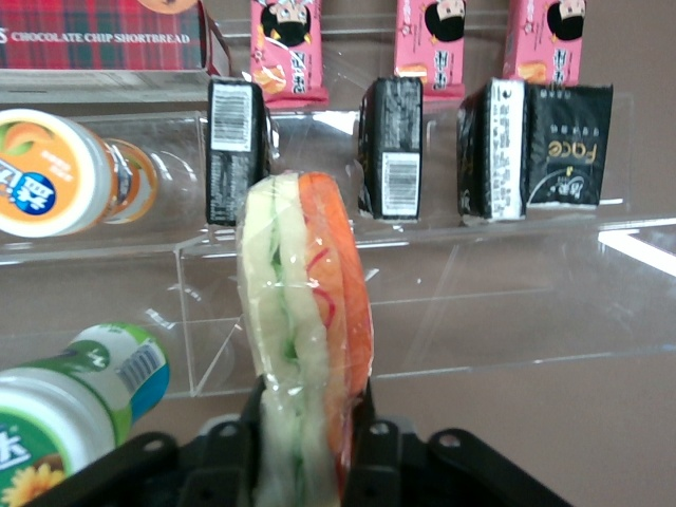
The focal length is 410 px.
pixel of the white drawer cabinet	no white drawer cabinet in view
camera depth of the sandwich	5.2 inches
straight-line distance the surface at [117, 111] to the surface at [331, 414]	11.6 inches
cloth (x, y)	not in frame
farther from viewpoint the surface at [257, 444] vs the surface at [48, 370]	the surface at [48, 370]
